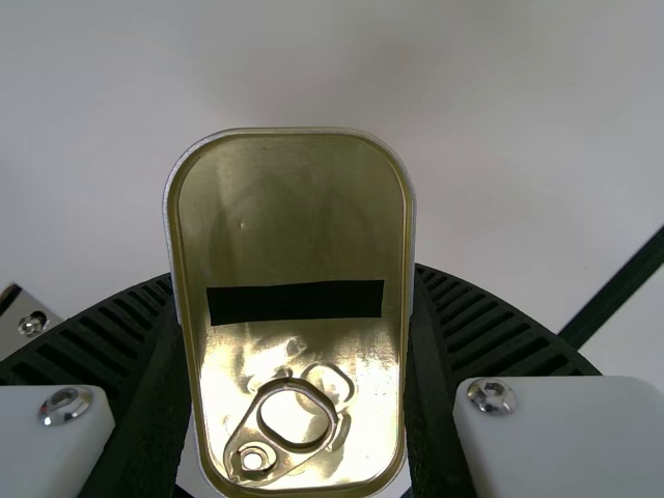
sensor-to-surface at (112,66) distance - 20.5 cm
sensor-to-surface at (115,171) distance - 21.3 cm
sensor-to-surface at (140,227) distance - 21.8 cm
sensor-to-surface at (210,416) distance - 9.5 cm
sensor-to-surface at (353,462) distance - 9.9 cm
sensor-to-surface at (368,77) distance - 21.2 cm
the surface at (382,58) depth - 21.1 cm
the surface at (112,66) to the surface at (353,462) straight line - 21.4 cm
